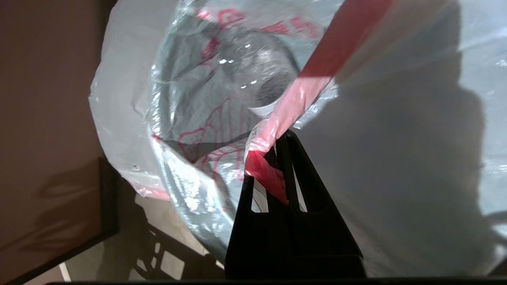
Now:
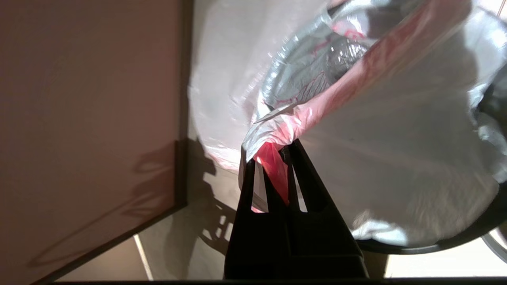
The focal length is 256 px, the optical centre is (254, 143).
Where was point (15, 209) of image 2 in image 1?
out of view
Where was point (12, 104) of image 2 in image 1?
out of view
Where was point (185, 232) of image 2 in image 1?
[117, 263]
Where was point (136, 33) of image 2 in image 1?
[33, 29]
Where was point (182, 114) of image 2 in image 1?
hidden
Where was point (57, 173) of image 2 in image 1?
out of view
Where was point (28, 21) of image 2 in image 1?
out of view
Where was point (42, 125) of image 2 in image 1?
out of view
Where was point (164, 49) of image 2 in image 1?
[77, 50]
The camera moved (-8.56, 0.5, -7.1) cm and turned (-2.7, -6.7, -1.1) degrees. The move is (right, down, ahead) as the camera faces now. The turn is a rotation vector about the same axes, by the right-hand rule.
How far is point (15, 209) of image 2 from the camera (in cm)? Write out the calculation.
In image 1: out of view, so can't triangulate
Estimated depth ≈ 47.6 cm
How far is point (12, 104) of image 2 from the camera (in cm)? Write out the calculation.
In image 1: out of view, so can't triangulate
Estimated depth ≈ 43.0 cm
